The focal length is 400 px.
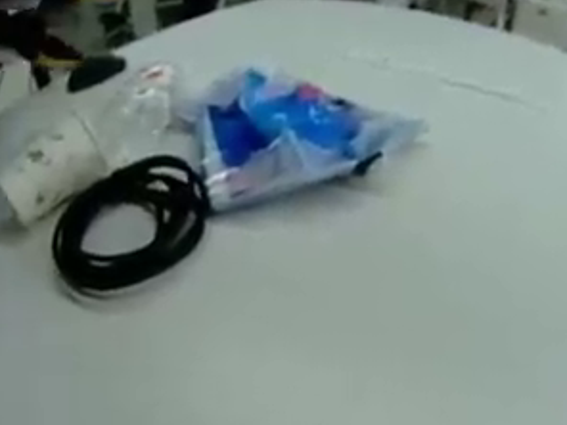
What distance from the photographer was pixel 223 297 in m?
0.215

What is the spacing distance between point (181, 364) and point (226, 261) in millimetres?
72

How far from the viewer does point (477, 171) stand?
1.022 ft

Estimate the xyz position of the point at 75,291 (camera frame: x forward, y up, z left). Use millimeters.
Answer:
(223, -44, 129)

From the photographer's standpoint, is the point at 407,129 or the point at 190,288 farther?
the point at 407,129

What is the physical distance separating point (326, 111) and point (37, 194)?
0.777ft

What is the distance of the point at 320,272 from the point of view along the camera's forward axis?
0.227 m

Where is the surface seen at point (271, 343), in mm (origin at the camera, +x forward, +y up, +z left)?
(191, -64, 7)

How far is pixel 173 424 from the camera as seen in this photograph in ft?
0.518

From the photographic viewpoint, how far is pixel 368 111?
373 mm

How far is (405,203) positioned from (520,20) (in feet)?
10.104

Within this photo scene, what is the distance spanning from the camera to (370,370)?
0.575 feet

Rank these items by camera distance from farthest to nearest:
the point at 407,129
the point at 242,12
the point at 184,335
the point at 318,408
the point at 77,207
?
the point at 242,12
the point at 407,129
the point at 77,207
the point at 184,335
the point at 318,408

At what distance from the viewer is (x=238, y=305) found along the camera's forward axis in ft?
0.693

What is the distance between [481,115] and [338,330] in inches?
13.04

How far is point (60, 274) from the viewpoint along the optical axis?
0.236 m

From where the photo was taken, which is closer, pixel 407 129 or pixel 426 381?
pixel 426 381

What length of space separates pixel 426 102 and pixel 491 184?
0.541ft

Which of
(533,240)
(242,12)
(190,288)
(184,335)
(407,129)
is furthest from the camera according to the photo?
(242,12)

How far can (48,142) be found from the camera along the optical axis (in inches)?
10.49

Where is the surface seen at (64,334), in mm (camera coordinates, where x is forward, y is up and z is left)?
(199, -63, 127)

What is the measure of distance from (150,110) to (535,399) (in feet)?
1.275

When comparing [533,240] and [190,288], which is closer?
[190,288]
